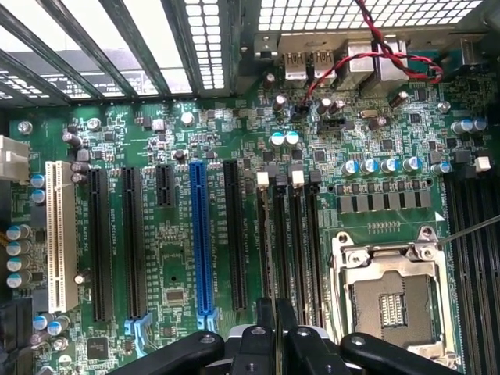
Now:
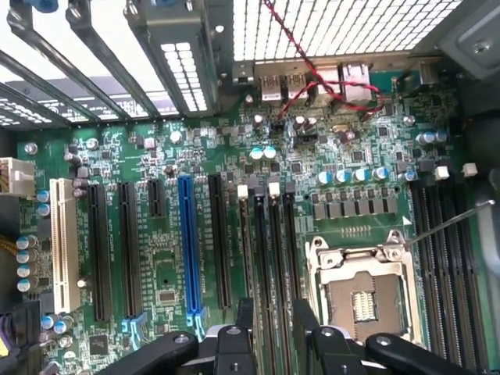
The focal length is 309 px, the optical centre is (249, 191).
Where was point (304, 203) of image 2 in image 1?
[328, 195]
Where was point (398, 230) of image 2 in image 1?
[430, 226]
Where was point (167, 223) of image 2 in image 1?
[176, 214]
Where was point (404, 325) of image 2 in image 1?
[435, 331]
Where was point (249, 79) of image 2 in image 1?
[273, 54]
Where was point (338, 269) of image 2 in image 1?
[365, 268]
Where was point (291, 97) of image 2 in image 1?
[317, 76]
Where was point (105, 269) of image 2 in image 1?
[106, 264]
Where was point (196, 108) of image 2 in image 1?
[212, 86]
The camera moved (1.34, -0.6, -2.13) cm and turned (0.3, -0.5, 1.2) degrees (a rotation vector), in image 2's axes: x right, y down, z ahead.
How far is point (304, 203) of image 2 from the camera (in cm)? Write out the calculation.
Same point in image 1: (328, 195)
Lens distortion: small
Corrected for the turn = (328, 195) rotated by (-0.3, 0.5, -1.2) degrees = (331, 195)
Parallax in x = 331 - 304 = 27 px
Pixels from centre = 331 - 249 = 82 px
Depth = (focal length * move right - pixels from centre * move ahead) / parallax = (309 * 1.34 - 82 * (-2.13)) / 27 = (414.06 - (-174.66)) / 27 = 588.72 / 27 = 21.8 cm
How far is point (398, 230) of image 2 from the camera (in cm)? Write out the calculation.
Same point in image 1: (430, 226)
Lens distortion: small
Corrected for the turn = (430, 226) rotated by (-0.3, 0.5, -1.2) degrees = (434, 224)
Parallax in x = 434 - 398 = 36 px
Pixels from centre = 434 - 249 = 185 px
Depth = (focal length * move right - pixels from centre * move ahead) / parallax = (309 * 1.34 - 185 * (-2.13)) / 36 = (414.06 - (-394.05)) / 36 = 808.11 / 36 = 22.4 cm
